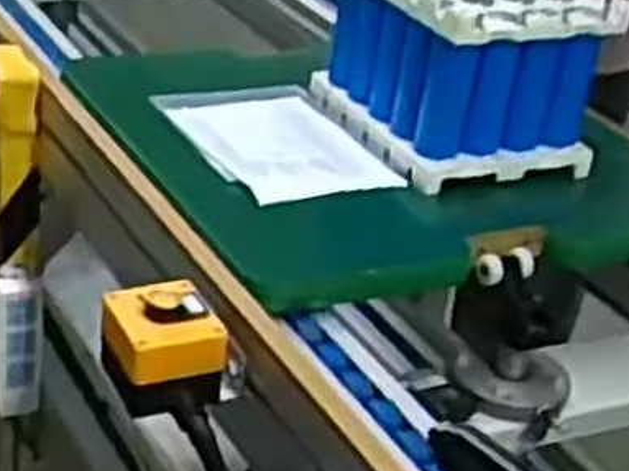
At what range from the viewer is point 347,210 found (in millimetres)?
1107

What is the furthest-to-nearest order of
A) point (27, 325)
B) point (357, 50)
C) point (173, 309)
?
point (27, 325) → point (357, 50) → point (173, 309)

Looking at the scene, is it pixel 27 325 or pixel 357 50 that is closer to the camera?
pixel 357 50

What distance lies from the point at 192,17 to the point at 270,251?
0.98 metres

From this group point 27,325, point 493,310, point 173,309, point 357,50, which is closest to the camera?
point 173,309

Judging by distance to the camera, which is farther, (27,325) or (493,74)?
(27,325)

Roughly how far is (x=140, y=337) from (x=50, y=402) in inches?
22.48

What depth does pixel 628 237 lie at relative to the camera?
3.951ft

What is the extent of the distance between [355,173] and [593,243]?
0.24 metres

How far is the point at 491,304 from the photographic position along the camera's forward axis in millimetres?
1069

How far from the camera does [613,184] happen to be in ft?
4.06

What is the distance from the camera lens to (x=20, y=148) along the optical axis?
1317 mm

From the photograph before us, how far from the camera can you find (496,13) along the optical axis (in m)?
1.10

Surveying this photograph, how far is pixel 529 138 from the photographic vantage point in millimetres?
1168

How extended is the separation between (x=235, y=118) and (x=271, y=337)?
0.37m

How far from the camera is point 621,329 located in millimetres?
1218

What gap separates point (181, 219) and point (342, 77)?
0.27 metres

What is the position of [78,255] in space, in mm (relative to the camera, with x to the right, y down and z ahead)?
(-251, 20, 1350)

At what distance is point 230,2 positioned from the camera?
191.9cm

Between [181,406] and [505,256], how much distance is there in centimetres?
32.4

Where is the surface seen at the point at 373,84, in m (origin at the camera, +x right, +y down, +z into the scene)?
(0.052, -0.136, 1.204)

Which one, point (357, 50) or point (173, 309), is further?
point (357, 50)

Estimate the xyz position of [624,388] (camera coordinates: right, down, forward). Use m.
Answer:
(0.287, 0.143, 1.226)
